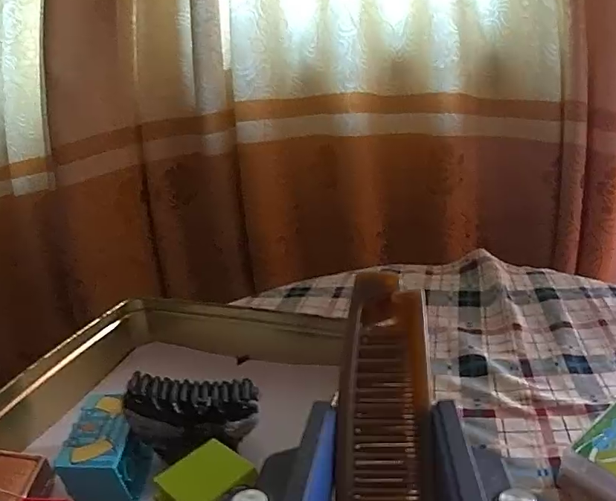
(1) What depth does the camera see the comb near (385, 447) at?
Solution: 10.3 centimetres
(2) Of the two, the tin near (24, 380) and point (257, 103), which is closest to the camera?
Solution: The tin near (24, 380)
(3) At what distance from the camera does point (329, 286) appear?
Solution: 44.5 centimetres
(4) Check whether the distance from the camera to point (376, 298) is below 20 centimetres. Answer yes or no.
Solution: Yes
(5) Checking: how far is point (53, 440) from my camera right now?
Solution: 24.3 centimetres
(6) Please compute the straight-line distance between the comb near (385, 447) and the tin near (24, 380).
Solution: 24.4 centimetres
